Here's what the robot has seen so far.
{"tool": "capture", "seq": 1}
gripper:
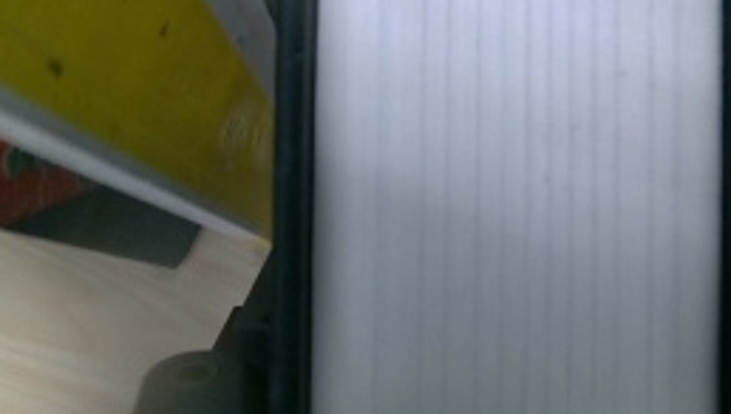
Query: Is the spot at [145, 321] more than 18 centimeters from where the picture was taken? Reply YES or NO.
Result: YES.
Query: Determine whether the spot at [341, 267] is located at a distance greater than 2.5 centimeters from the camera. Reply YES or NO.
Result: YES.
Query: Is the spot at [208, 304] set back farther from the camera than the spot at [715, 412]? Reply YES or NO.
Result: YES.
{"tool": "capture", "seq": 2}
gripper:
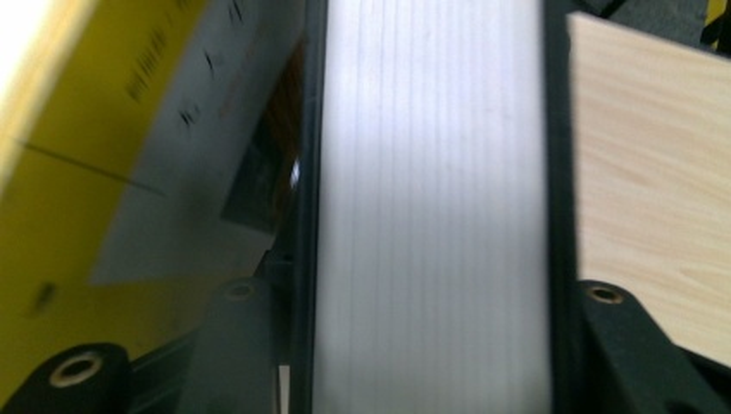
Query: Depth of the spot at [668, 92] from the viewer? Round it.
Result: Close to 28 centimeters.
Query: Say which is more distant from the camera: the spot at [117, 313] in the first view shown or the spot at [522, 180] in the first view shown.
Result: It's the spot at [117, 313] in the first view shown.
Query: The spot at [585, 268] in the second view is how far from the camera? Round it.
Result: The spot at [585, 268] in the second view sits about 26 centimeters away.
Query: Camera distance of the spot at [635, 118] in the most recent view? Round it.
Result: It's 28 centimeters away.
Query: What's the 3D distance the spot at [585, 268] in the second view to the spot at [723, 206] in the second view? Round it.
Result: ~12 centimeters
